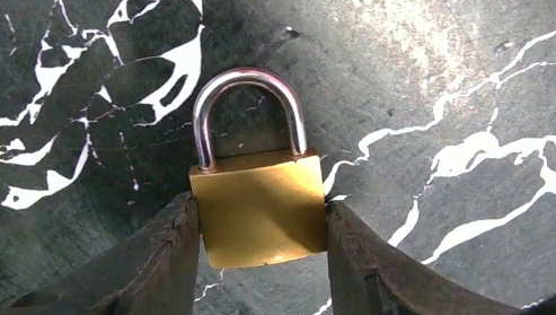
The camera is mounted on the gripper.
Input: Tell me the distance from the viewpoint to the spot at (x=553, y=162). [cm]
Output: From where the picture was taken, the spot at (x=553, y=162) is about 15.2 cm away.
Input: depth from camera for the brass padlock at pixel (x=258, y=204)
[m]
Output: Looking through the camera, the brass padlock at pixel (x=258, y=204) is about 0.140 m away.
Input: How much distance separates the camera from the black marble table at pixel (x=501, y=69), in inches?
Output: The distance from the camera to the black marble table at pixel (x=501, y=69) is 5.5 in.
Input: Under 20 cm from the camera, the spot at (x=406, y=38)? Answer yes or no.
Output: yes
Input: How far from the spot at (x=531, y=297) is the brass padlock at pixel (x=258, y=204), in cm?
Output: The actual distance between the brass padlock at pixel (x=258, y=204) and the spot at (x=531, y=297) is close to 10.7 cm.
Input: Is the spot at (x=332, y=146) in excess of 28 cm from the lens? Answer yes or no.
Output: no
